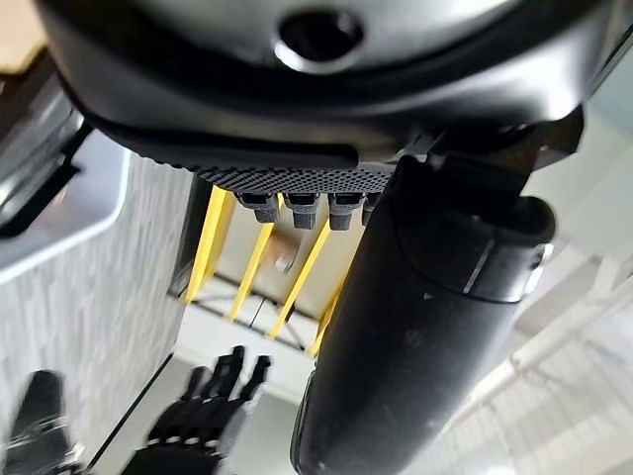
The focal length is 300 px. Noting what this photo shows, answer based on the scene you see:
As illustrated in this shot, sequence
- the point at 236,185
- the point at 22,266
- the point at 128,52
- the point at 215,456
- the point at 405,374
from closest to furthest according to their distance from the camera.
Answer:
the point at 128,52
the point at 405,374
the point at 236,185
the point at 215,456
the point at 22,266

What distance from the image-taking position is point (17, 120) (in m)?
0.341

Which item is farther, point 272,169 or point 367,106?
point 272,169

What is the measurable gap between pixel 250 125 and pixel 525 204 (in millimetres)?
50

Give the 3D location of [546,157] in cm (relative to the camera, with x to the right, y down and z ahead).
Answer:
(3.7, -1.6, 5.1)

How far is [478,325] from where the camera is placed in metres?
0.058

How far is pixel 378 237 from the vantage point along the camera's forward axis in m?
0.061

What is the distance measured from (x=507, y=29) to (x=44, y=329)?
1595mm

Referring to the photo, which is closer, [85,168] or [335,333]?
[335,333]

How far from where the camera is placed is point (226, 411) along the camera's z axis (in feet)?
0.816

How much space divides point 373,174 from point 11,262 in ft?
1.704

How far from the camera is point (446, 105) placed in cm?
4.5

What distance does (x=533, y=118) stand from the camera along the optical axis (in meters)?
0.048

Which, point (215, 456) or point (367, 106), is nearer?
point (367, 106)

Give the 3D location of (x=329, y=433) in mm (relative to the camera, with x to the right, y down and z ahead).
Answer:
(0, 50, 83)

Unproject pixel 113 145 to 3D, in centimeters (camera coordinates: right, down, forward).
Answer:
(-36.2, -18.0, 49.8)

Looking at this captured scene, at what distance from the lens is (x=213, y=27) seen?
1.53 inches

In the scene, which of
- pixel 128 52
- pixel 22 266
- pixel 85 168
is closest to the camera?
pixel 128 52

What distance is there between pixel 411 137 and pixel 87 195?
2.115 feet

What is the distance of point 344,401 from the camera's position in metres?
0.074

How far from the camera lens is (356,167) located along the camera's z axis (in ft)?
0.209

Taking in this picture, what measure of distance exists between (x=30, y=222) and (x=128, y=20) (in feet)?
1.758

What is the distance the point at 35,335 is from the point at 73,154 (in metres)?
1.083
